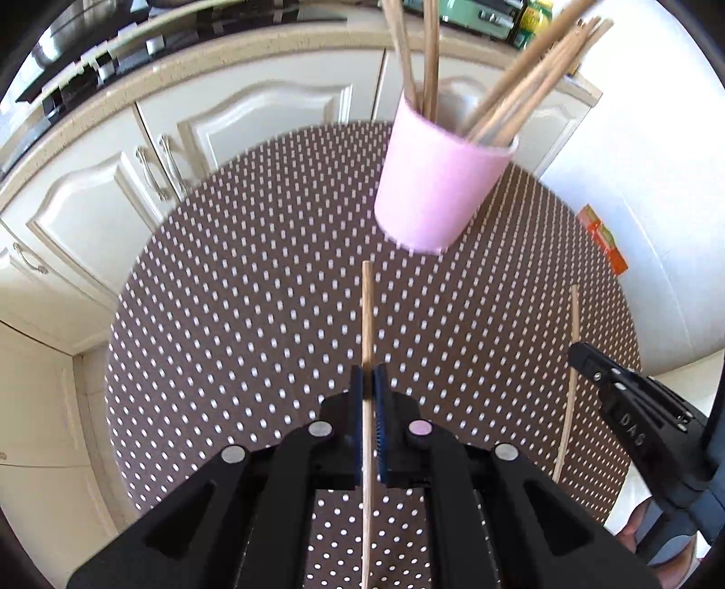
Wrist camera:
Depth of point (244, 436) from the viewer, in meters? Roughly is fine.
0.18
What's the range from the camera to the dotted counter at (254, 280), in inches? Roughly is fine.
8
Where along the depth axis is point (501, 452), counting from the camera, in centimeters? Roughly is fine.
6
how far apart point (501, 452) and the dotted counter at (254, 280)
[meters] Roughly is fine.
0.21
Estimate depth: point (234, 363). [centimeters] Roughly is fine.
19
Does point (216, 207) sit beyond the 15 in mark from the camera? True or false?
false
